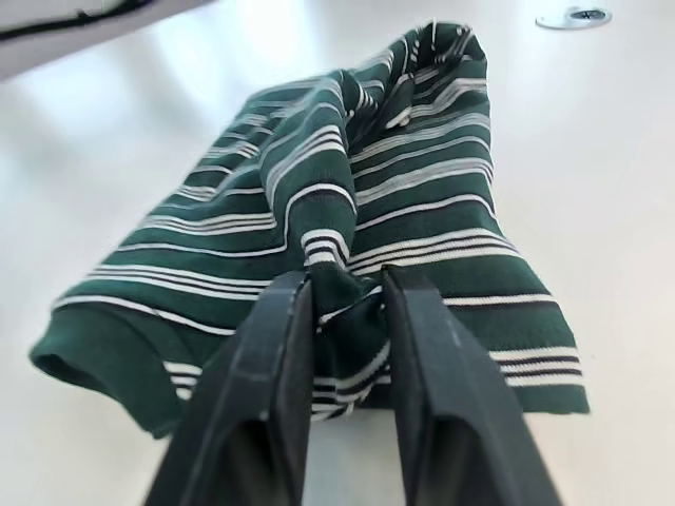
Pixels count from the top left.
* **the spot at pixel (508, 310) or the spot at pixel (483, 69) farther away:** the spot at pixel (483, 69)
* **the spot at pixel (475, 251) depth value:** 4.7 inches
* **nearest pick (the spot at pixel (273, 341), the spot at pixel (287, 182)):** the spot at pixel (273, 341)
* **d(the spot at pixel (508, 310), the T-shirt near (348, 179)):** 2.8 inches
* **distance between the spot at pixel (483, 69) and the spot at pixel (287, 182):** 6.2 inches
